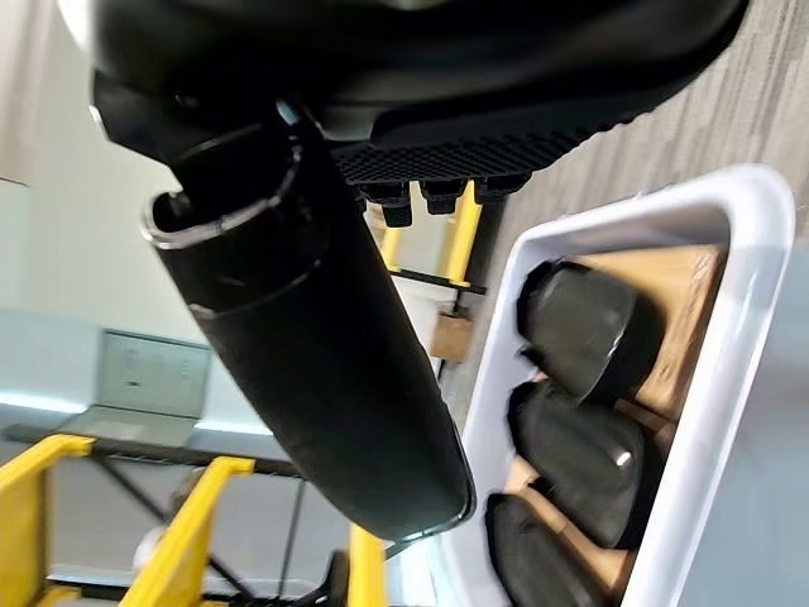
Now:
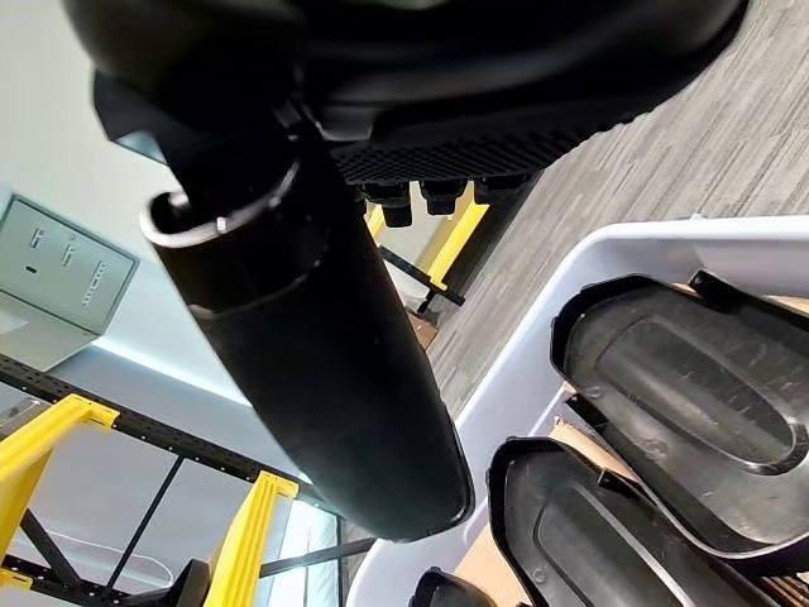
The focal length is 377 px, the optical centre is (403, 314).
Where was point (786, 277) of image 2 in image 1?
[610, 243]
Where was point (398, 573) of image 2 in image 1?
hidden
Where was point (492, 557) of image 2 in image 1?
[525, 466]
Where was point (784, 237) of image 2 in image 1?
[594, 226]
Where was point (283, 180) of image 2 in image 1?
on the gripper
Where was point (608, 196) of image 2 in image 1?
[574, 164]
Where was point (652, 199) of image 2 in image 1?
[607, 156]
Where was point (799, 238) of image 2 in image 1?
[599, 225]
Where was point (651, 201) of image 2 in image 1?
[607, 159]
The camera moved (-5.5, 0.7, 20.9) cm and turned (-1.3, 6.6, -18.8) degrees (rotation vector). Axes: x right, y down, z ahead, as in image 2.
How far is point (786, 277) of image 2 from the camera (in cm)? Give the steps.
Match in image 1: (610, 243)
Lens distortion: small
Corrected for the turn = (610, 243) rotated by (1.3, -6.6, 18.8) degrees = (570, 299)
Parallax in x = 570 - 786 = -216 px
Pixels from centre = 570 - 403 = 167 px
Depth = (focal length · move right - pixels from centre · move ahead) / parallax = (377 · (-5.5) - 167 · 20.9) / (-216) = (-2073.5 - 3490.3) / (-216) = -5563.8 / (-216) = 25.8 cm
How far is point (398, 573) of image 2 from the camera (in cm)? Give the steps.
Match in image 1: hidden, so can't triangulate
Depth ≈ 44.3 cm
